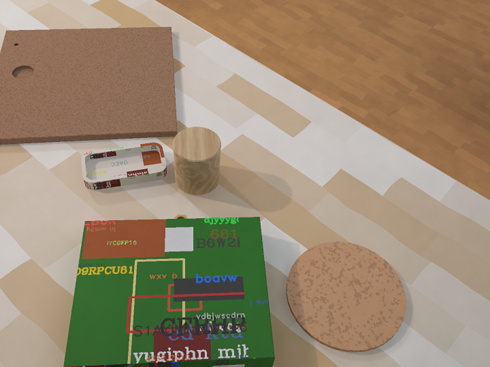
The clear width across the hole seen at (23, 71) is 0.023m.
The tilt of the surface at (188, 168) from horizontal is 90 degrees.
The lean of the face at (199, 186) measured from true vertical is 0 degrees.
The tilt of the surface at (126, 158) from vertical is 89 degrees.
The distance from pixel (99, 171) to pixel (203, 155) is 0.113m.
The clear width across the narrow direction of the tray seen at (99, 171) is 0.033m.
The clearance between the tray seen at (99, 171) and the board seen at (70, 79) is 0.018m.
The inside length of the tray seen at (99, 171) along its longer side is 0.072m.
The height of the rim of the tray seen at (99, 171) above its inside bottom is 0.008m.
